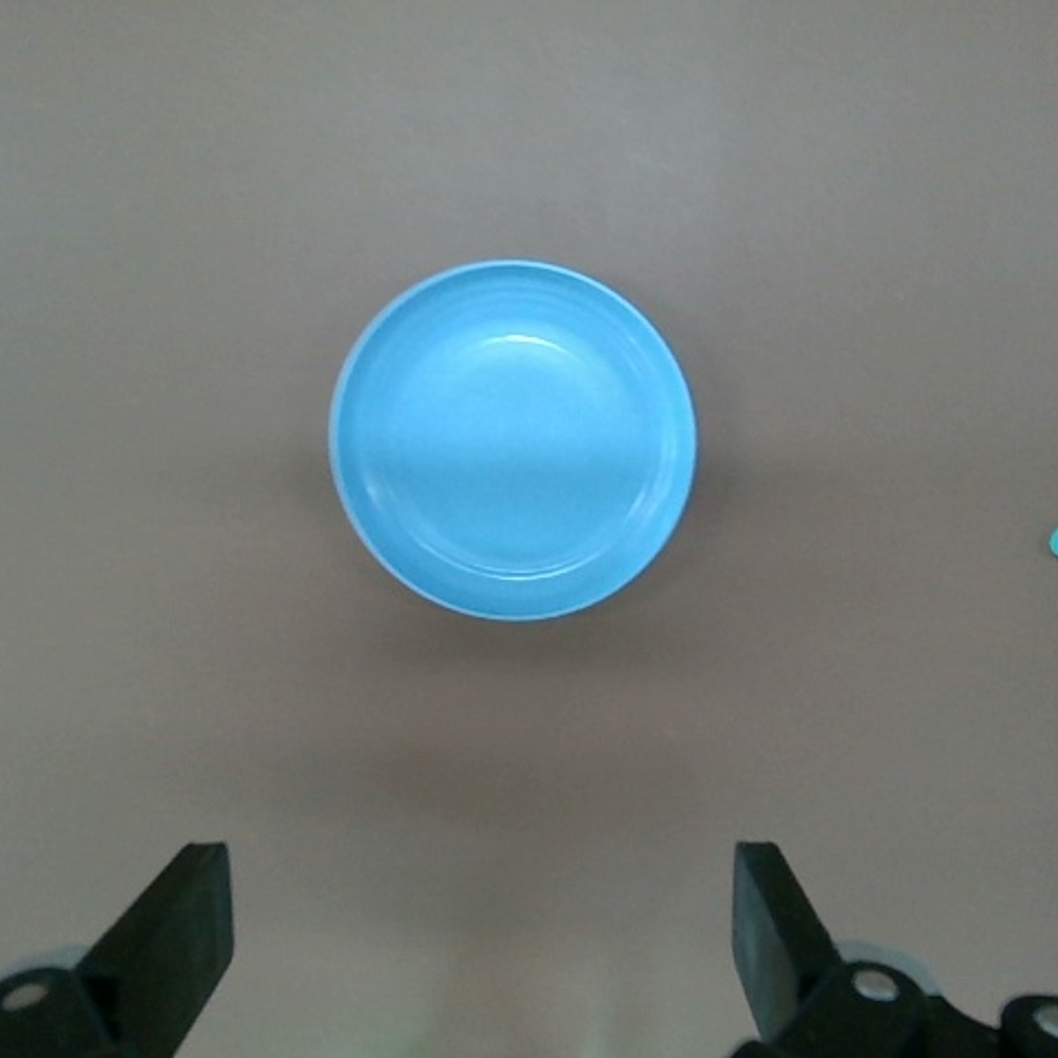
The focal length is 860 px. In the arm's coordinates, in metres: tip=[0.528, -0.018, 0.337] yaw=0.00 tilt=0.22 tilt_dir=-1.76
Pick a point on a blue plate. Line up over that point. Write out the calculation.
Blue plate: at (514, 441)
Spot straight below the gripper: (543, 469)
Error right in the image: about -0.015 m
Error up in the image: about 0.015 m
Image right, in the arm's axes = (cos(yaw), sin(yaw)) = (cos(0.00), sin(0.00)) = (1.000, 0.000)
Image up, in the arm's axes = (-sin(yaw), cos(yaw)) = (0.000, 1.000)
Move = error right * image right + error up * image up = -0.015 * (1.000, 0.000) + 0.015 * (0.000, 1.000) = (-0.015, 0.015) m
Target = tip + move = (0.528, -0.018) + (-0.015, 0.015) = (0.513, -0.003) m
Length of the move = sqrt((-0.015)^2 + 0.015^2) = 0.021 m
Lined up to begin with (within 0.02 m)? 0.021 >= 0.02, so no
